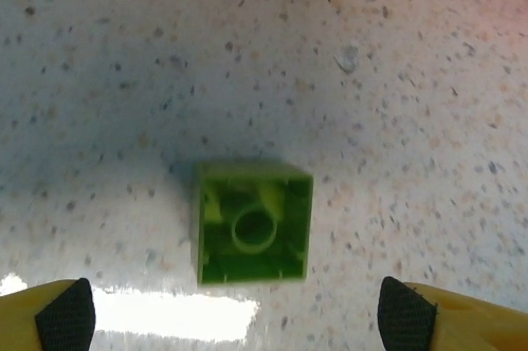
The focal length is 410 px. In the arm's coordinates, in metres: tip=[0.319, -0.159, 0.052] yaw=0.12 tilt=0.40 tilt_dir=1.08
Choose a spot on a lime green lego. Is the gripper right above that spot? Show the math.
Lime green lego: at (253, 221)
Going straight down, the gripper lands at: (219, 264)
Offset right in the image ≈ 0.010 m
Offset up in the image ≈ 0.011 m
Image right, in the arm's axes = (cos(yaw), sin(yaw)) = (cos(0.12), sin(0.12)) = (0.993, 0.120)
Image up, in the arm's axes = (-sin(yaw), cos(yaw)) = (-0.120, 0.993)
Move = offset right * image right + offset up * image up = 0.010 * (0.993, 0.120) + 0.011 * (-0.120, 0.993) = (0.009, 0.012) m
Goal = tip + move = (0.319, -0.159) + (0.009, 0.012) = (0.328, -0.147) m
Distance to move = sqrt(0.009^2 + 0.012^2) = 0.015 m
Lined up (within 0.02 m)? 0.015 < 0.02, so yes
